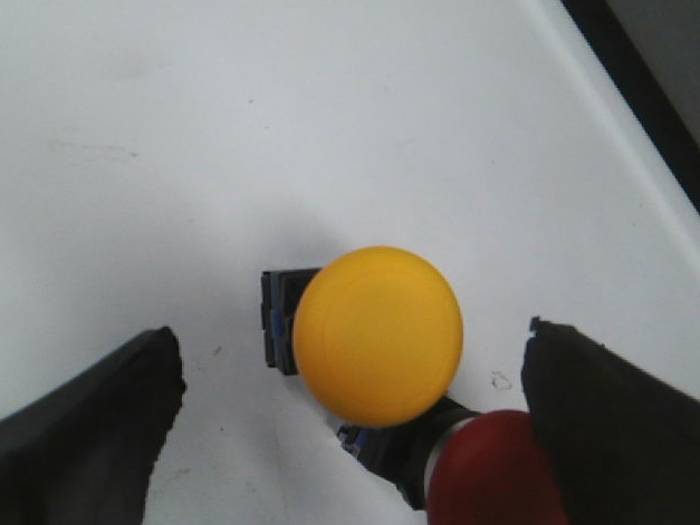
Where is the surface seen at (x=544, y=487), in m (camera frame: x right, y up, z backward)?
(0.043, -0.050, -0.125)

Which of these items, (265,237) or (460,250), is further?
(460,250)

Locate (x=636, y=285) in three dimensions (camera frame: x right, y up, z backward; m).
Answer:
(0.118, -0.010, -0.227)

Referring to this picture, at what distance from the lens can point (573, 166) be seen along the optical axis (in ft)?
0.72

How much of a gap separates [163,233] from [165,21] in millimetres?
70

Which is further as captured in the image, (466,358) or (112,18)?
(466,358)

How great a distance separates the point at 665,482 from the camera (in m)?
0.07

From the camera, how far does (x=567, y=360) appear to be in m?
0.10

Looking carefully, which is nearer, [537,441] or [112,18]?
[537,441]

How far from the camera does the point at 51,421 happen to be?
7.4cm

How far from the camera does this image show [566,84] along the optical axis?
22.1 cm

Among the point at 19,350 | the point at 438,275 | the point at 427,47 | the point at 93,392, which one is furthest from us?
the point at 427,47

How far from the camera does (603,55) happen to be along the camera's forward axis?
22.6 centimetres

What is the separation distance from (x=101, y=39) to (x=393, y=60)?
0.10 metres

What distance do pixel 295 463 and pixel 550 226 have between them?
0.428ft

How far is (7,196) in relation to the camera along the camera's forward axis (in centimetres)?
16.5

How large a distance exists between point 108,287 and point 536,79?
0.18 m

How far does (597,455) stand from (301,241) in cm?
12.0

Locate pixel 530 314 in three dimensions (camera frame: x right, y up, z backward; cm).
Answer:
(7.0, -2.0, -21.3)

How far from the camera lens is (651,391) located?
0.270ft

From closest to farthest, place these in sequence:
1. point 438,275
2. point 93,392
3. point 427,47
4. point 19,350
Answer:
point 93,392 < point 438,275 < point 19,350 < point 427,47

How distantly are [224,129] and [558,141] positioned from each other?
13.1cm

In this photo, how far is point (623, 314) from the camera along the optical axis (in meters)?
0.23
